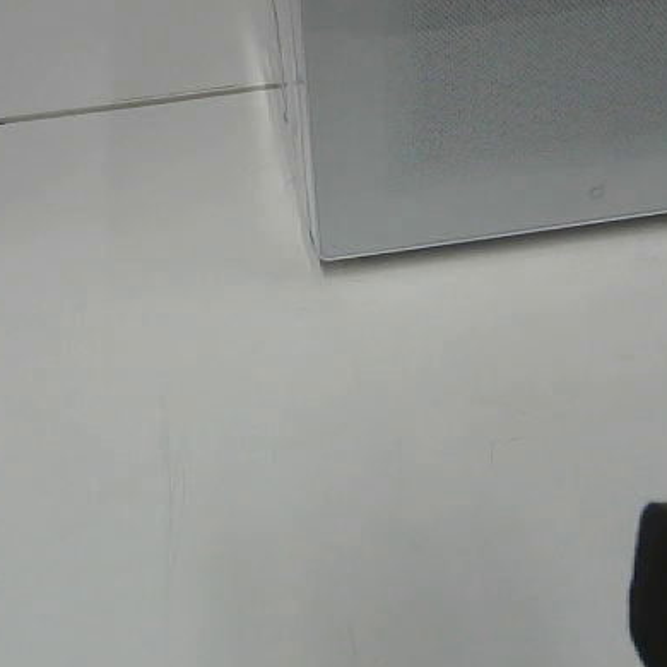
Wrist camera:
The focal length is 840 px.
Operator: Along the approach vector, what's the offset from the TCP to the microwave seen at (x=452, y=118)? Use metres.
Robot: 0.380
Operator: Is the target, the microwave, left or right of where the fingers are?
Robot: right
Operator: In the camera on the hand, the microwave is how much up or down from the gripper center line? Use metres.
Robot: up: 0.037
